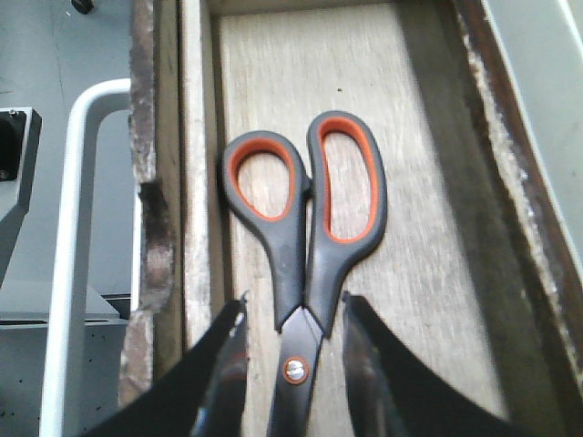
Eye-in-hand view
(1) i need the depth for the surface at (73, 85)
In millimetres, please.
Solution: 1514 mm
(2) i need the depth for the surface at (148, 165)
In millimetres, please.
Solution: 146 mm
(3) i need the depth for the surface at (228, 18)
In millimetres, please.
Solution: 254 mm
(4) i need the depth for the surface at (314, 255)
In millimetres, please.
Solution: 195 mm
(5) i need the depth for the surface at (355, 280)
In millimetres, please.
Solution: 201 mm
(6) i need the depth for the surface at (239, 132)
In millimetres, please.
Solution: 229 mm
